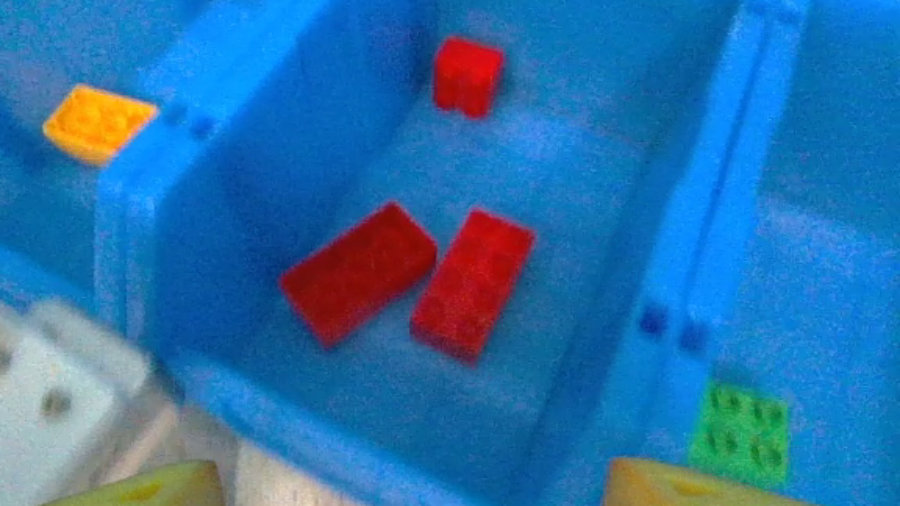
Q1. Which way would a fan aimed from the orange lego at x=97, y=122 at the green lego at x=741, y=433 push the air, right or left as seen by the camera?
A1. Right

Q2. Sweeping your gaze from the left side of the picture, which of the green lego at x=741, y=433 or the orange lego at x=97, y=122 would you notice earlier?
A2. The orange lego

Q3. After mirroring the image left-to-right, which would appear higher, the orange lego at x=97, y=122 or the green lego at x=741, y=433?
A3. The orange lego

